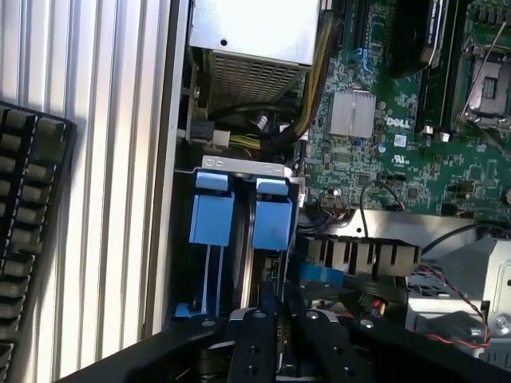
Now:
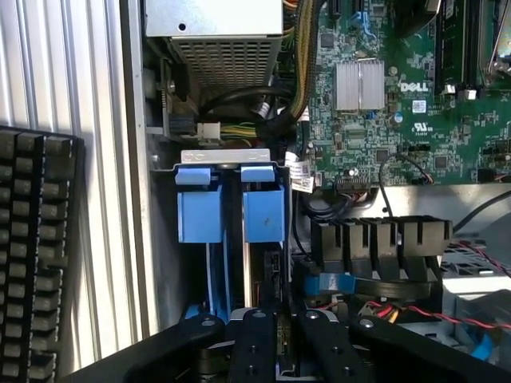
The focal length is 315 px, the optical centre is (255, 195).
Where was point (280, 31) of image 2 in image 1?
[311, 62]
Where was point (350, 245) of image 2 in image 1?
[333, 259]
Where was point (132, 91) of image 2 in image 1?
[169, 94]
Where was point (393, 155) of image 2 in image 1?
[373, 181]
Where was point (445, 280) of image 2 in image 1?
[410, 299]
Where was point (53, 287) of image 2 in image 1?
[23, 273]
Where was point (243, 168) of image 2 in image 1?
[259, 180]
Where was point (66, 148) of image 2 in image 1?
[59, 132]
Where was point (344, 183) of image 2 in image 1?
[327, 201]
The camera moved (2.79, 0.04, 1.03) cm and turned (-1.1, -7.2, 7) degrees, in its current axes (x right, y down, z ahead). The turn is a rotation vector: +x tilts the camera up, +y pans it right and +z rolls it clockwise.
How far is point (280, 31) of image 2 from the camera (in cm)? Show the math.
In image 1: (311, 62)
Lens distortion: small
Without the rotation = (311, 62) rotated by (1.1, 7.2, -7) degrees = (336, 42)
Shift in x = 336 - 280 = 56 px
Pixels from centre = 336 - 255 = 81 px
Depth = (focal length * move right - pixels from centre * move ahead) / shift = (315 * 2.79 - 81 * 1.03) / 56 = (878.85 - 83.43) / 56 = 795.42 / 56 = 14.2 cm
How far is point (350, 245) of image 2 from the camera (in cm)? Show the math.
In image 1: (333, 259)
Lens distortion: small
Without the rotation = (333, 259) rotated by (1.1, 7.2, -7) degrees = (383, 242)
Shift in x = 383 - 350 = 33 px
Pixels from centre = 383 - 255 = 128 px
Depth = (focal length * move right - pixels from centre * move ahead) / shift = (315 * 2.79 - 128 * 1.03) / 33 = (878.85 - 131.84) / 33 = 747.01 / 33 = 22.6 cm
